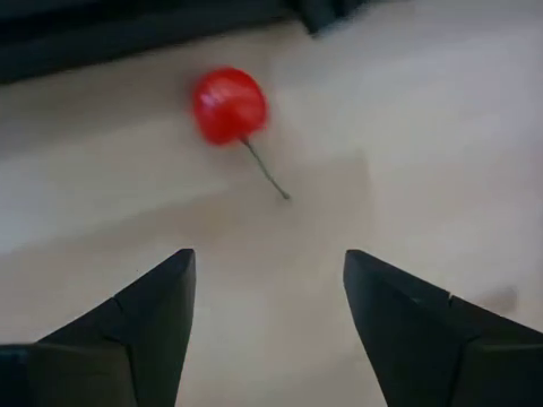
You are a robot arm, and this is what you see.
Aligning the TCP with the red cherry seen at (230, 107) requires a shift to the left.
